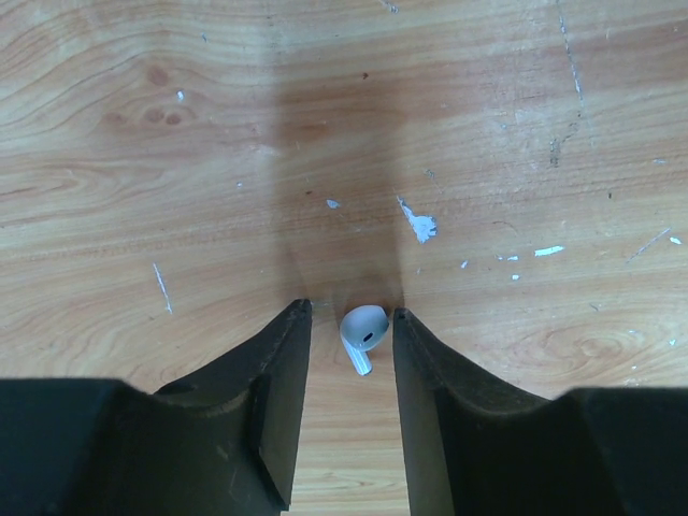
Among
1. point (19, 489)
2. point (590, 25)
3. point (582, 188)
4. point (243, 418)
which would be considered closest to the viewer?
point (19, 489)

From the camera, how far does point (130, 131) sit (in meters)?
0.119

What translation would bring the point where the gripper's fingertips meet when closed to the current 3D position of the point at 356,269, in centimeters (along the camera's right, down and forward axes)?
(0.3, -1.6, -0.8)

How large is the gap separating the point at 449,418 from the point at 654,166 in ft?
0.338

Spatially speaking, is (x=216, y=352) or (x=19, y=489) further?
(x=216, y=352)

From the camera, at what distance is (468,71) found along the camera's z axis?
0.349 ft

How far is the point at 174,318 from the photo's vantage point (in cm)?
15.8

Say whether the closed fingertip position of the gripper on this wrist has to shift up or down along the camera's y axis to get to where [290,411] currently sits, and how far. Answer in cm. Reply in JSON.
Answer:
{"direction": "down", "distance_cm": 2.1}

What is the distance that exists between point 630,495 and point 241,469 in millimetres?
54

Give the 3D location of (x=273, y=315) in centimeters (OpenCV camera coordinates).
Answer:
(-2.8, 2.0, 15.5)

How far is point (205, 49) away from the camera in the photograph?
0.350 ft

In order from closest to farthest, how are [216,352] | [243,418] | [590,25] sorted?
[243,418]
[590,25]
[216,352]

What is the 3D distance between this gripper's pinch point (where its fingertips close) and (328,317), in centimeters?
0.9

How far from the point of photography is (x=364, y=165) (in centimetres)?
12.1

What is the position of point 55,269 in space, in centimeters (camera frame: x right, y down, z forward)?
(-10.5, 0.3, 14.8)

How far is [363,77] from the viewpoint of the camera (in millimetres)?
109

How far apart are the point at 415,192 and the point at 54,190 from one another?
0.371ft

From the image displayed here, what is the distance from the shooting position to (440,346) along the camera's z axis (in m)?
0.103

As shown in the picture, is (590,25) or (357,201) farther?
(357,201)

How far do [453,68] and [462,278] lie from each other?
6.6cm

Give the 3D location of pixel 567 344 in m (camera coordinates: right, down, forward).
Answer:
(0.080, 0.031, 0.155)

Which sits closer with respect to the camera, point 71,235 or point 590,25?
point 590,25

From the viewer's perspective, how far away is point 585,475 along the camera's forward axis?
32 millimetres

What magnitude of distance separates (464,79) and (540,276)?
70 millimetres

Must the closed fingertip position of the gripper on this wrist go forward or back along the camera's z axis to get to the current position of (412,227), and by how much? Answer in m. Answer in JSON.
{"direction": "back", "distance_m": 0.018}

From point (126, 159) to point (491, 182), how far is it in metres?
0.108

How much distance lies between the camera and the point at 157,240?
0.457 ft
